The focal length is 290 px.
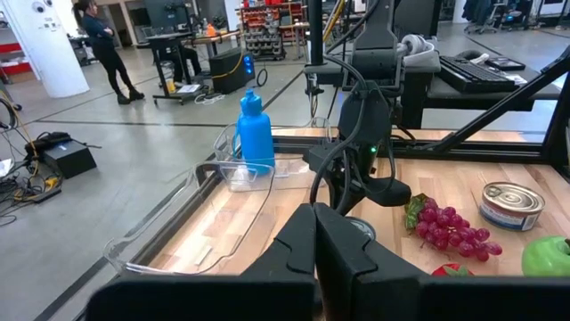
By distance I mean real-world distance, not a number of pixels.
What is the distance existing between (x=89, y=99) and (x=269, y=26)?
3480mm

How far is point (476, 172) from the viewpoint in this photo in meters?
0.633

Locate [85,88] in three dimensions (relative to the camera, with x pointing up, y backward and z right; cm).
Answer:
(130.9, -502.7, -356.4)

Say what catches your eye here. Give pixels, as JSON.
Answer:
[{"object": "clear container", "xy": [209, 224]}]

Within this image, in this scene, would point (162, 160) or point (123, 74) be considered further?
point (123, 74)

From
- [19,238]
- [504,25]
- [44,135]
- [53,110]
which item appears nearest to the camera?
[19,238]

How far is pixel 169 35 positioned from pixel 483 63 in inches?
149.23

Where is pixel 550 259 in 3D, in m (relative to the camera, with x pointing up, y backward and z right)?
(-0.117, -0.345, 0.318)

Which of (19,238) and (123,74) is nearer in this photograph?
(19,238)

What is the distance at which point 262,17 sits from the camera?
544.7 centimetres

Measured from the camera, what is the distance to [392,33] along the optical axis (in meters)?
0.423

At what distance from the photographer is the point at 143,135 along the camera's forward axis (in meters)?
3.397

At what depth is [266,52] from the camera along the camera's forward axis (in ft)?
18.888

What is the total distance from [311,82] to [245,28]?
4.932m

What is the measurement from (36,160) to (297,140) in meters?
3.119

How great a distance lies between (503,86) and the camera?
885 millimetres

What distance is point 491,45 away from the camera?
15.580 feet

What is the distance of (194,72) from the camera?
191.08 inches
